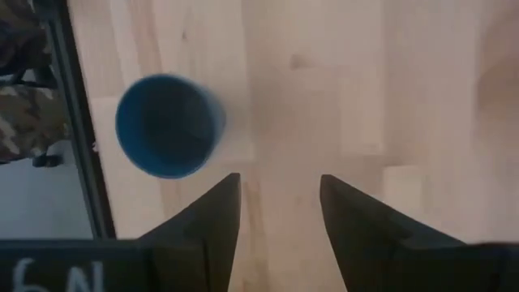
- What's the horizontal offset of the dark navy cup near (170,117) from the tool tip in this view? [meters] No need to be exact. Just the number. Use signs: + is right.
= -0.11
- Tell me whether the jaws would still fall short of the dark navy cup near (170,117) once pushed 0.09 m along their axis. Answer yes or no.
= yes
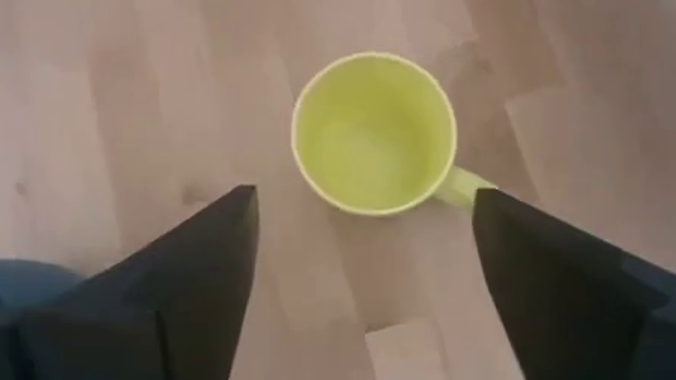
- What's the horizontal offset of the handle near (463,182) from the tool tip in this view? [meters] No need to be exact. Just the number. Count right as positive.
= 0.06
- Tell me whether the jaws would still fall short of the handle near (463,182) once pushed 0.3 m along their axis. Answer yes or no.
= no
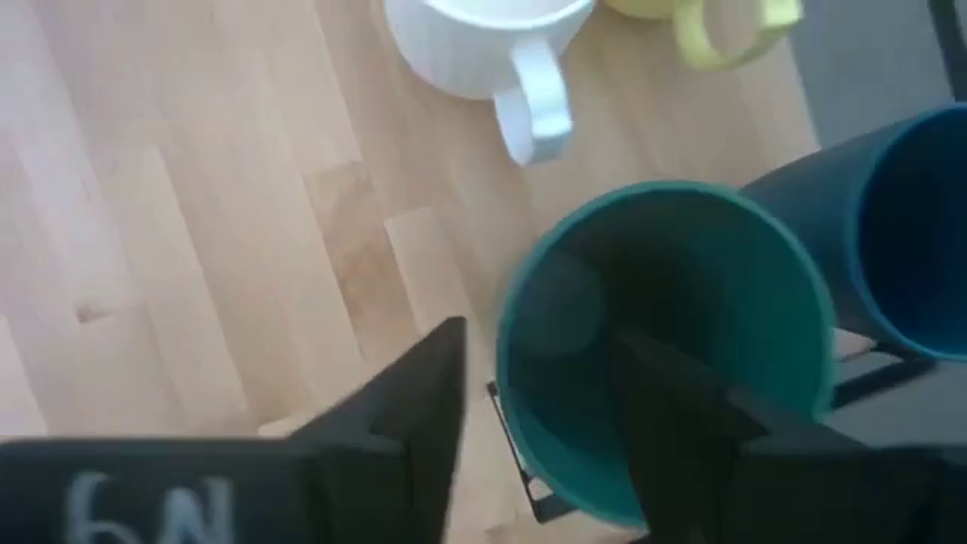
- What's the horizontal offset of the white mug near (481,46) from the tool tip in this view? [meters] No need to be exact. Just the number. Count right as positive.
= -0.01
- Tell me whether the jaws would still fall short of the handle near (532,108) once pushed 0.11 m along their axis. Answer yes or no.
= no
